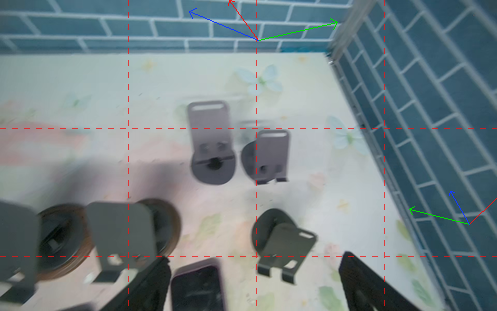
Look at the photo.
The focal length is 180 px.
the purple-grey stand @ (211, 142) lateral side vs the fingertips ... Left.
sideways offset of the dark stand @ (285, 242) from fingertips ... Right: 4.5 cm.
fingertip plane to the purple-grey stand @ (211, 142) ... 18.8 cm.
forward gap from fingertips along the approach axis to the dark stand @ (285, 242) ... 10.2 cm.
